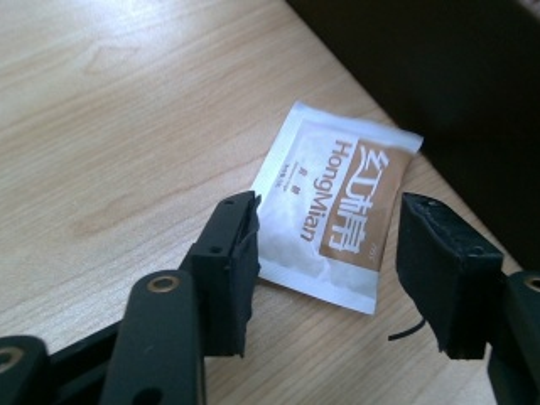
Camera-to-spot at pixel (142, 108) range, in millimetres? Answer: 139 mm
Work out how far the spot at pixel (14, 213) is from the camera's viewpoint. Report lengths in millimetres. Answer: 121 mm
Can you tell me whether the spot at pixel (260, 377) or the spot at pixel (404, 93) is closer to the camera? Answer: the spot at pixel (260, 377)
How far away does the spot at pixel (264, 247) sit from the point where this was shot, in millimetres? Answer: 116 mm
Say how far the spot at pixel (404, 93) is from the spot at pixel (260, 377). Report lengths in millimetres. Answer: 107 mm
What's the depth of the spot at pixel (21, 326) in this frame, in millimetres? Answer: 109 mm
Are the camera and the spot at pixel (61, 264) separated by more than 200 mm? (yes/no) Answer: no
